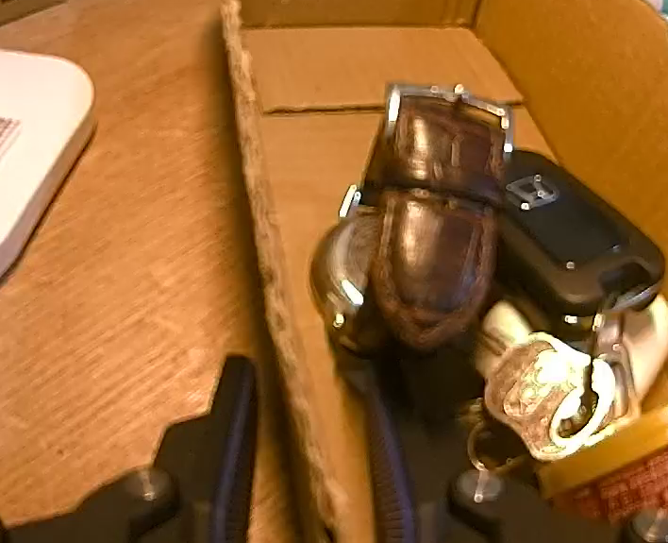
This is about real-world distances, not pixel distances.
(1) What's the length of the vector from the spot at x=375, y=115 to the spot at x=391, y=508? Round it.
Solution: 14 cm.
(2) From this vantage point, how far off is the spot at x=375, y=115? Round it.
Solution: 20 cm.
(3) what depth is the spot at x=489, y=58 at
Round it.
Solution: 23 cm.
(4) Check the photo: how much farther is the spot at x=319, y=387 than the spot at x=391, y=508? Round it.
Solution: 5 cm.
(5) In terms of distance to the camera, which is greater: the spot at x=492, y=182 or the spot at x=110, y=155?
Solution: The spot at x=110, y=155.
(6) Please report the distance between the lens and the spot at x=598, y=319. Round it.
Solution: 11 cm.
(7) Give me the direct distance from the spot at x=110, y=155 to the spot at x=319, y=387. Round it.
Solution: 10 cm.
